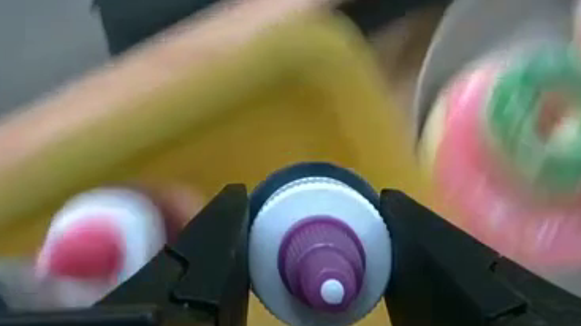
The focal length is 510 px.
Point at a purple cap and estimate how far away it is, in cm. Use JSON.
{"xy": [322, 258], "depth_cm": 8.2}
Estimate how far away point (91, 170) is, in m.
0.20
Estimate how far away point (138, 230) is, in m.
0.13
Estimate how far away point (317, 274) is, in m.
0.08
